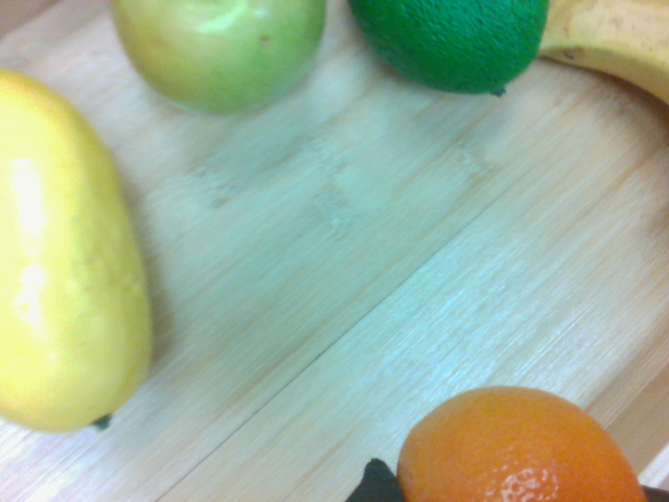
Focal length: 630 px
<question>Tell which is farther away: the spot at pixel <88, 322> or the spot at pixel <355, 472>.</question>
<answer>The spot at pixel <355, 472> sits farther back.</answer>
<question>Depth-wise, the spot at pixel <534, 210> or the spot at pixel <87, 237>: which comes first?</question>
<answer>The spot at pixel <87, 237>, it seems.</answer>
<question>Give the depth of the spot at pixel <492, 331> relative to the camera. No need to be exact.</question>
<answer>Approximately 0.25 m.</answer>
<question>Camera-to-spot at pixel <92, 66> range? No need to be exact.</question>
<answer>Depth: 0.24 m.</answer>
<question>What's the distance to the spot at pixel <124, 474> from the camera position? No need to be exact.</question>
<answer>I'd say 0.22 m.</answer>
